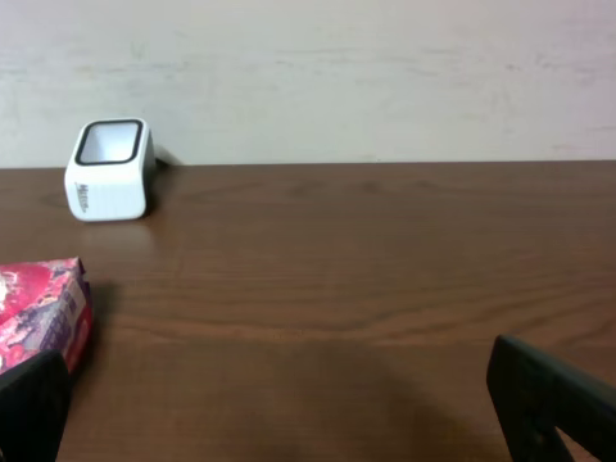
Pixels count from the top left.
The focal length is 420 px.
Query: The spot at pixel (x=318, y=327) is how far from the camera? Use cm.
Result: 33.0 cm.
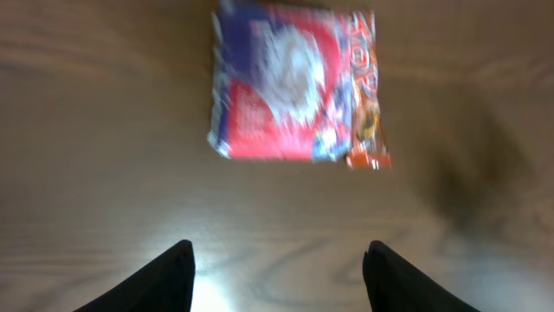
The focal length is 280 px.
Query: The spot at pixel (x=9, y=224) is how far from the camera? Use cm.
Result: 24.1 cm.
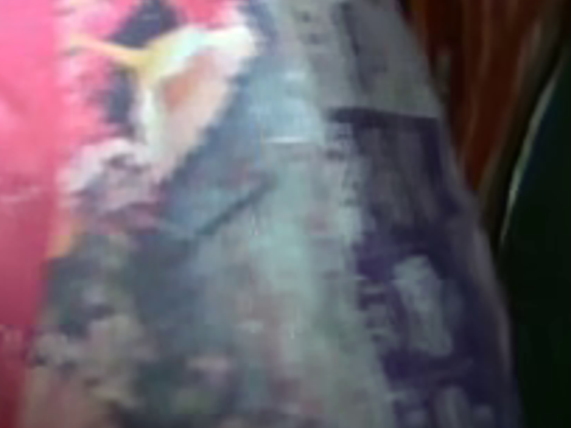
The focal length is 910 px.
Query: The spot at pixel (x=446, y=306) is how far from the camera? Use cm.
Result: 7.0 cm.
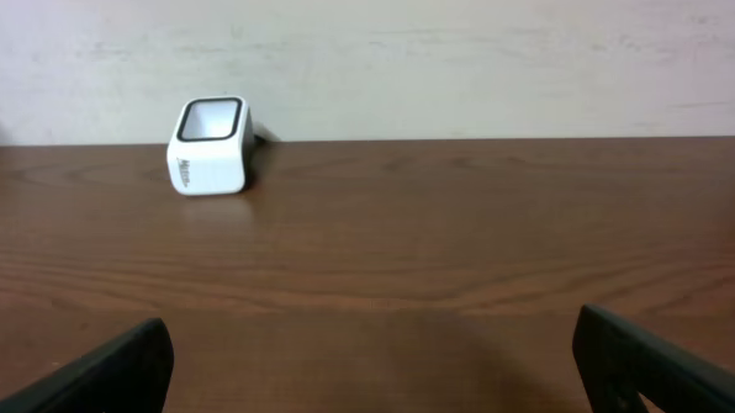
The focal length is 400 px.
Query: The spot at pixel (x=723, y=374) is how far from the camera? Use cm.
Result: 6.3 cm.
